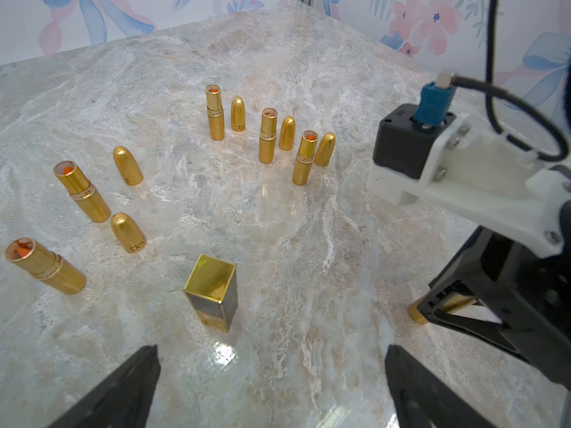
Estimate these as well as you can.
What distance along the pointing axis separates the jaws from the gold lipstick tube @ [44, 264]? Looks like 7.0cm.
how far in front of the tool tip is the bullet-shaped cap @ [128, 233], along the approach About 11.4cm, forward only.
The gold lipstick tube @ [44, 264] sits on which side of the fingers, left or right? Left, I think.
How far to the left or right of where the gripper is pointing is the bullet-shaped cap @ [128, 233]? Roughly 12.2cm to the left for the bullet-shaped cap @ [128, 233].
